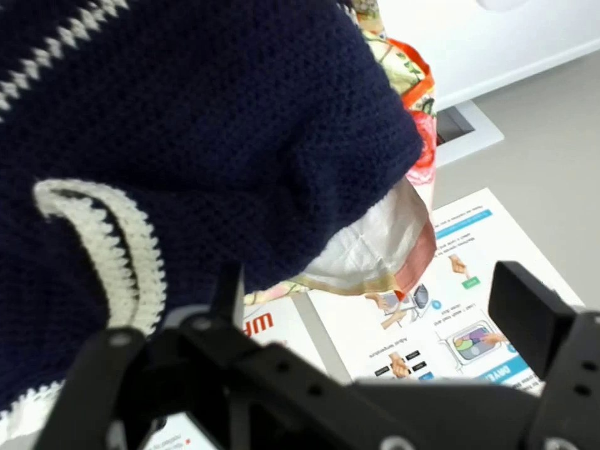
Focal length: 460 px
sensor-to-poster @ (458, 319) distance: 779mm
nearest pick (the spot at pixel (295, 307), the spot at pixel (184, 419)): the spot at pixel (184, 419)
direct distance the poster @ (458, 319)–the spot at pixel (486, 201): 255mm
